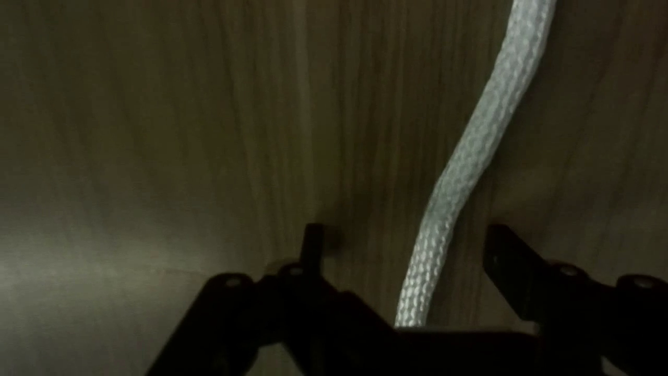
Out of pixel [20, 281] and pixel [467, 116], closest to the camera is pixel [467, 116].
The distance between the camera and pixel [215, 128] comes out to 6.0 inches.
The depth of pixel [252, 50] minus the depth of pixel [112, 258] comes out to -1.2 inches.
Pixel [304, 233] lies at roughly 6.6 inches from the camera.
